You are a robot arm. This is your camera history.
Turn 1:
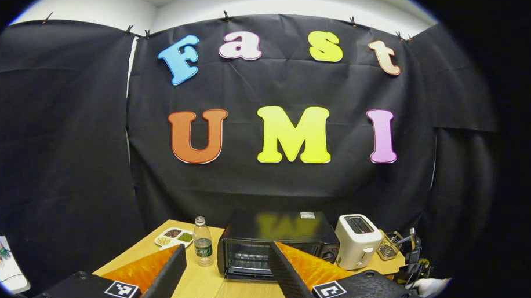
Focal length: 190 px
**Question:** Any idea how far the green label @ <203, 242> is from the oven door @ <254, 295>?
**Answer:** about 9.7 inches

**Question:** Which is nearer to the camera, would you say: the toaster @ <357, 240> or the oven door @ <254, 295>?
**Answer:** the oven door

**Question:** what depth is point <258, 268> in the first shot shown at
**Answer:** about 17.6 inches

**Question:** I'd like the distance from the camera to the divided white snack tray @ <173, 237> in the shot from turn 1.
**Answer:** about 23.8 inches

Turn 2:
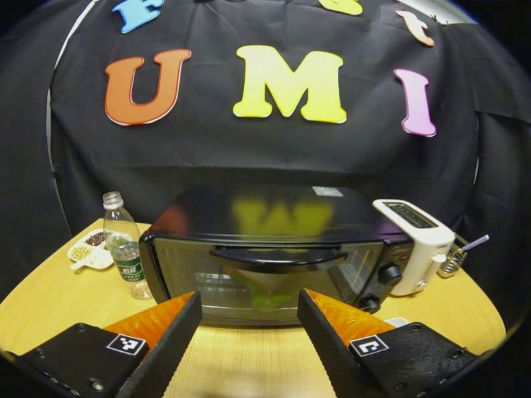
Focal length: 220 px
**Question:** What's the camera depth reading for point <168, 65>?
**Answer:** about 19.3 inches

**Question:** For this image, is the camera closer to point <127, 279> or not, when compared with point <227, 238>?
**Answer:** no

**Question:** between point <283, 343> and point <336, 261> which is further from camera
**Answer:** point <283, 343>

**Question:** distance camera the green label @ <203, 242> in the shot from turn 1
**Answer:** about 18.5 inches

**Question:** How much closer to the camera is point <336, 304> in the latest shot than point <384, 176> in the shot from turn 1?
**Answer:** 26.6 inches

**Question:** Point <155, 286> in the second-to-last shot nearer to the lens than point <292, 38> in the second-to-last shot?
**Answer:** yes

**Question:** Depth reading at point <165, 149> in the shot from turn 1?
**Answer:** about 33.2 inches

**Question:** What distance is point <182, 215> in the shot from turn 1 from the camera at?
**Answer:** about 33.6 inches

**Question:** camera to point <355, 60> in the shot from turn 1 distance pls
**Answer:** about 32.0 inches

